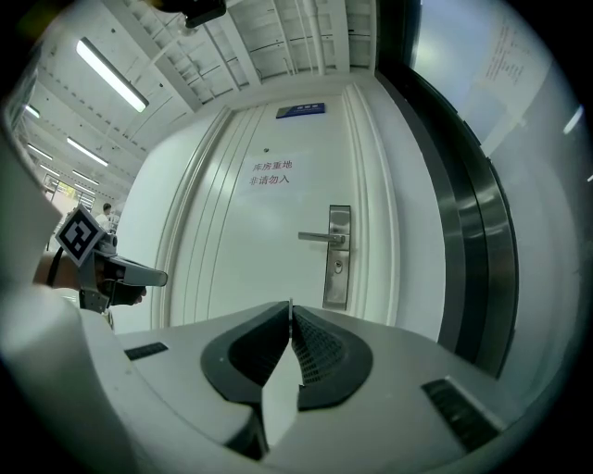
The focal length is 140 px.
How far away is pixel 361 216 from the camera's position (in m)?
0.426

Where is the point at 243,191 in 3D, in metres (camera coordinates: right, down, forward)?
(-0.240, -0.203, 0.597)

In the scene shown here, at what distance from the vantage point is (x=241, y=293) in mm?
471

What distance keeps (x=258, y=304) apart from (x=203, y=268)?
0.303 metres

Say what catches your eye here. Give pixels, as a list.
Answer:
- key (290, 304)

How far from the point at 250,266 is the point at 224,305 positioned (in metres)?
0.190

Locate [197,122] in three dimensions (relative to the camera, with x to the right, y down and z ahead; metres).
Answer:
(-0.951, -1.098, 0.963)

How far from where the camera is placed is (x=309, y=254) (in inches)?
18.01

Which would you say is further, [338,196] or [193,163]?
[193,163]

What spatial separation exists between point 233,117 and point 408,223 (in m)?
1.341

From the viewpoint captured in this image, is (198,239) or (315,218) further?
(198,239)

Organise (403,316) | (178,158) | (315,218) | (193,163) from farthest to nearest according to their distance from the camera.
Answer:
(178,158), (193,163), (315,218), (403,316)

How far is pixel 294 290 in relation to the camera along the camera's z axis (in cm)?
43.6

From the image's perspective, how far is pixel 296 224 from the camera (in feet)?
1.631

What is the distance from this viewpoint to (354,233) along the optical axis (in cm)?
44.0

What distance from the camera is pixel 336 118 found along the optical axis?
61.8 centimetres

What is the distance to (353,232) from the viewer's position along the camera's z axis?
1.449ft

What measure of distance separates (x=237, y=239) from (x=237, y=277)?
14.9 centimetres
